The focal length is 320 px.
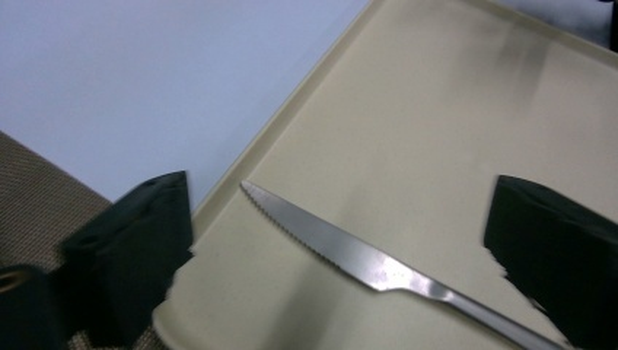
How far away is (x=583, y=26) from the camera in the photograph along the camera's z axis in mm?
329

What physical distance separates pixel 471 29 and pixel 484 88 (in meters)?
0.077

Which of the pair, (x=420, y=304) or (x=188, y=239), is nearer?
(x=188, y=239)

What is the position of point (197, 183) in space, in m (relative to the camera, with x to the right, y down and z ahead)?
(-0.067, 0.005, 0.189)

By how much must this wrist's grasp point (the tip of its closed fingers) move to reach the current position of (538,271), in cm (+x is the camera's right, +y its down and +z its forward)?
(4.4, 1.5, -4.1)

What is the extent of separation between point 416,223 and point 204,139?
0.143 metres

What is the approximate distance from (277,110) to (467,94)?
0.159 metres

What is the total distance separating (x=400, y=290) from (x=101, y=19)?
11.45 inches

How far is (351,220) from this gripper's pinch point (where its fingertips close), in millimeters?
77

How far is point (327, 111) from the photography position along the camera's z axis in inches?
8.81

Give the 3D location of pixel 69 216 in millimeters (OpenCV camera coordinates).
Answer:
(-129, 22, 169)

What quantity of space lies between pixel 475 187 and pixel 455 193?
0.056 feet

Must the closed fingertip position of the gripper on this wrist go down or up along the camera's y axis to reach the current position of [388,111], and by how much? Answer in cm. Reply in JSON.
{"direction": "up", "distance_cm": 5.4}

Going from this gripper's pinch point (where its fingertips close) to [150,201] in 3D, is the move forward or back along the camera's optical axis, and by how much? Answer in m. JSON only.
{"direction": "back", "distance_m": 0.042}

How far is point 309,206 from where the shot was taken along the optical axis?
0.187 meters

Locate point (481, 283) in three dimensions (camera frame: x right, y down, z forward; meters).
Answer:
(0.098, 0.062, 0.179)

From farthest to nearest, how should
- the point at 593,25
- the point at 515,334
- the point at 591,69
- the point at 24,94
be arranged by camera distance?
the point at 593,25 → the point at 591,69 → the point at 24,94 → the point at 515,334

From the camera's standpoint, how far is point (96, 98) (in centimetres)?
20.9

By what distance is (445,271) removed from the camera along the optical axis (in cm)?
17.9

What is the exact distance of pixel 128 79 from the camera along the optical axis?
0.725 ft

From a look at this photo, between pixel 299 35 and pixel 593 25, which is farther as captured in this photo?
pixel 593 25

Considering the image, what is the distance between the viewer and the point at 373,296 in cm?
16.7

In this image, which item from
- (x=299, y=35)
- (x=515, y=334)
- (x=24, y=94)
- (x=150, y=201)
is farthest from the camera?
(x=299, y=35)

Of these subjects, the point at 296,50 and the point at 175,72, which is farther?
the point at 296,50

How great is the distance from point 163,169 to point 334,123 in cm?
11.4

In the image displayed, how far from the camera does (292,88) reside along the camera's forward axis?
0.236m

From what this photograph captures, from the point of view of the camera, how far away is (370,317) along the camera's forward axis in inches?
6.34
